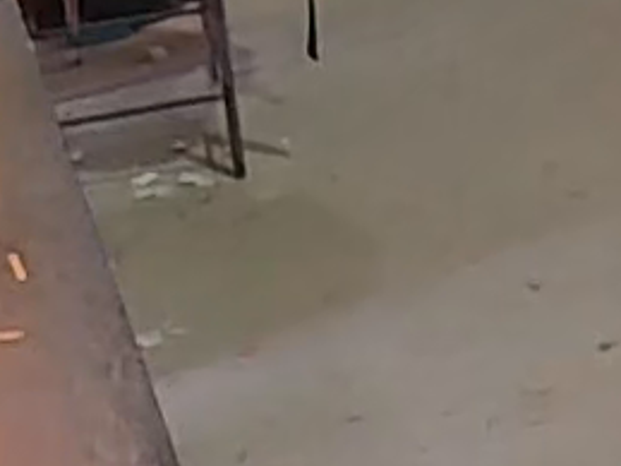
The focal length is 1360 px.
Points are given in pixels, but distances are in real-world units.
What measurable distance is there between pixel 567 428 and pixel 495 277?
0.28 metres

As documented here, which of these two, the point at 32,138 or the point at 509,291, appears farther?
the point at 509,291

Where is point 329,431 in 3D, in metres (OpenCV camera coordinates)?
(0.022, 0.227, 1.579)

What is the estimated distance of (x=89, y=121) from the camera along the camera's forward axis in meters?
2.02

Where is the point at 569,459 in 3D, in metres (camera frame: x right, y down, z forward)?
(0.298, 0.261, 1.585)

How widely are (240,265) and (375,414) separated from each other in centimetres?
31.3

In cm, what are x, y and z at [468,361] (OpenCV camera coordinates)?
(19.4, 15.7, 168.1)

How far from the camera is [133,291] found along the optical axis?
1747 mm

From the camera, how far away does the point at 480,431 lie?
1.58m

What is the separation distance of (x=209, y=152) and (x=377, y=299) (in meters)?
0.49

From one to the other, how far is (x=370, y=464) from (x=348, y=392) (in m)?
0.09

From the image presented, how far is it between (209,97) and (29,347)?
4.809ft

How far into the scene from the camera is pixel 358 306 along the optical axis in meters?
1.74

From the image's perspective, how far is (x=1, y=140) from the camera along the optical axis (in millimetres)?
694

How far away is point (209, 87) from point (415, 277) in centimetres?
45.7

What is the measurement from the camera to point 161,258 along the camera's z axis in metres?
1.81

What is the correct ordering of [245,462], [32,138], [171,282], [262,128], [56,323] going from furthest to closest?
[262,128], [171,282], [245,462], [32,138], [56,323]

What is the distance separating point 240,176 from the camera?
200.7 centimetres

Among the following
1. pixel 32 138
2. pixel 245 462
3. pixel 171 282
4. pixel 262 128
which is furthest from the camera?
pixel 262 128

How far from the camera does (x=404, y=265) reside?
1.82m

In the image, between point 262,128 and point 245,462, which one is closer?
point 245,462

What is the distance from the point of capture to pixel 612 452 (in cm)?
159.0
